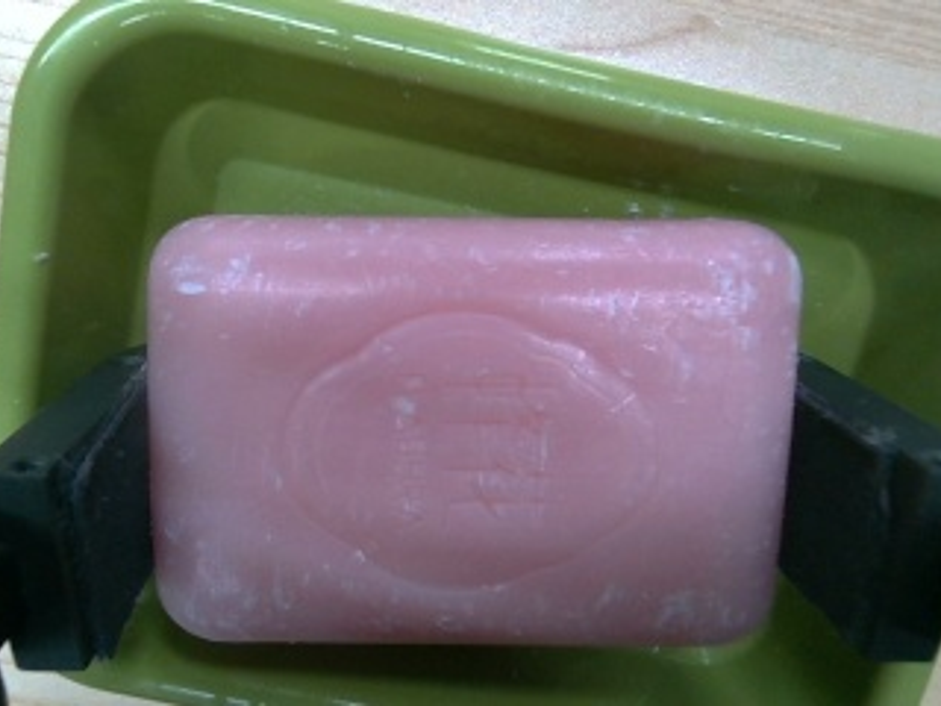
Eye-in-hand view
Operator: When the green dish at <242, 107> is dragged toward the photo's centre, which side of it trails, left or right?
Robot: left
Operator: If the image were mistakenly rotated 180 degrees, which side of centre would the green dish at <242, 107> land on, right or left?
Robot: right
